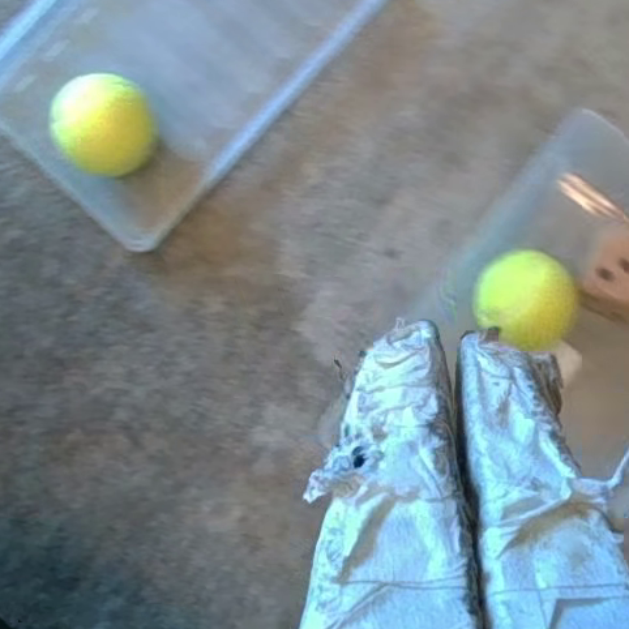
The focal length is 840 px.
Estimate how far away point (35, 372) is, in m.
0.595
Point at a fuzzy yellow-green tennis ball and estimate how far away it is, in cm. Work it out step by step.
Position in the image: (103, 127)
Edges: (51, 125), (154, 125)
Apparent size = 154 - 51 = 103 px
Real size ~ 6.6 cm
Depth = focal length * real size / apparent size = 840 * 6.6 / 103 = 53.8 cm
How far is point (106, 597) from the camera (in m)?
0.590
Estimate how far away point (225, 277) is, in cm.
59.2
